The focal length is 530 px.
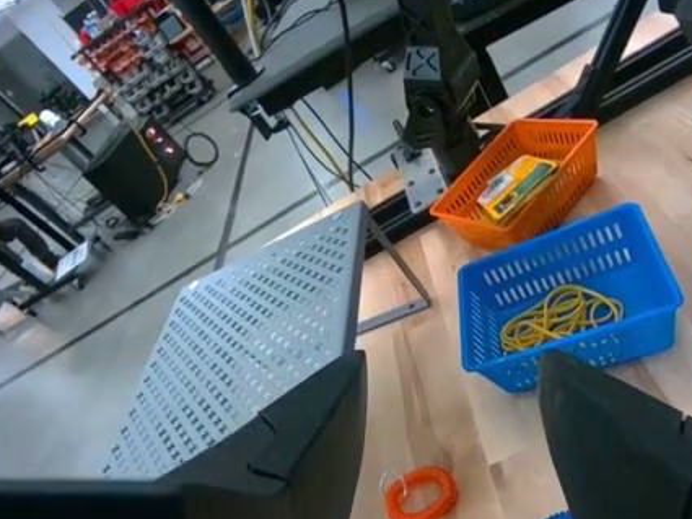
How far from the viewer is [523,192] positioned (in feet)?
1.544

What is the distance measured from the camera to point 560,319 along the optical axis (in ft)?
1.319

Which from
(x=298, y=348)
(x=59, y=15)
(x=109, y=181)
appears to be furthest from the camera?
(x=59, y=15)

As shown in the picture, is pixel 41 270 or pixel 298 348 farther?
pixel 41 270

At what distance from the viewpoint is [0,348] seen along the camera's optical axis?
14.011 ft

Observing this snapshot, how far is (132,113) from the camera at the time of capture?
529.6 cm

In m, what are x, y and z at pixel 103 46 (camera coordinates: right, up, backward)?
(-2.263, 2.010, -5.312)

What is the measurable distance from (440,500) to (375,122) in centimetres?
276.0

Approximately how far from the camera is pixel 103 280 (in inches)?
160.08

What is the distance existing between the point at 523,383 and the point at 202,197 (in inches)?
156.59

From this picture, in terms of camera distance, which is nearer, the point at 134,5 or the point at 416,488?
the point at 416,488

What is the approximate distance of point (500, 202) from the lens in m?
0.486

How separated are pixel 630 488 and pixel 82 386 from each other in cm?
332.9

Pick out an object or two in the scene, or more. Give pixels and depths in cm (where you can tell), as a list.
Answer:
- blue tray [600,340]: 33.3 cm
- red tray [567,158]

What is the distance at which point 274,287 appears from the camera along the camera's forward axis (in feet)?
1.453

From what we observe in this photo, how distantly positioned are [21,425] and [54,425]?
0.374 metres

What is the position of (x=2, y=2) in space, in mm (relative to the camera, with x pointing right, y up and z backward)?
(-2846, 2149, -4820)

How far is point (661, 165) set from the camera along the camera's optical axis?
468 millimetres
